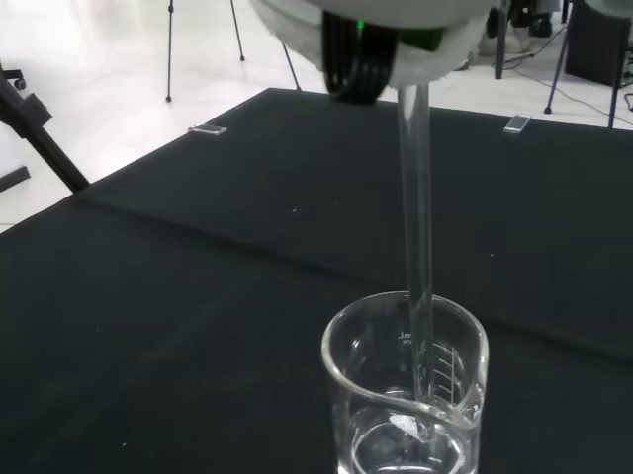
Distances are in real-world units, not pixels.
Let me check the distance from the spot at column 502, row 300 to the spot at column 6, row 213.
Around 224.0cm.

How much distance lies between the spot at column 347, row 128 and the spot at column 476, row 283, point to point?
Roughly 31.3cm in a straight line.

Can you tell how far the spot at column 476, row 283 is from the camera?
I'd estimate 43.3cm.

the spot at column 266, row 232 further from lens than the spot at column 347, row 128
Return a boolean.
false

hey which is further back, the spot at column 6, row 213 or the spot at column 130, row 52
The spot at column 130, row 52.

The spot at column 502, row 300 vs the spot at column 258, row 84, which is nearer the lens?
That's the spot at column 502, row 300.

